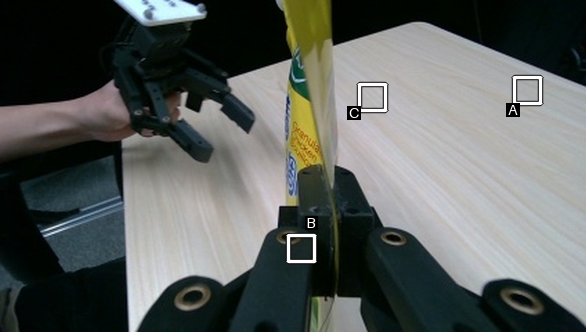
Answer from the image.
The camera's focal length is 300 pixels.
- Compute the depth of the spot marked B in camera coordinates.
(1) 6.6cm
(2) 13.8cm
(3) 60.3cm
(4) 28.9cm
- (1) 6.6cm
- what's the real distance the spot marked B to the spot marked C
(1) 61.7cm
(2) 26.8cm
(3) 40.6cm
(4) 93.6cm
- (3) 40.6cm
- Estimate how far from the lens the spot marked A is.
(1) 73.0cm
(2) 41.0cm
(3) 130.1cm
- (2) 41.0cm
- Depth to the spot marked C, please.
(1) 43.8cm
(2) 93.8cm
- (1) 43.8cm
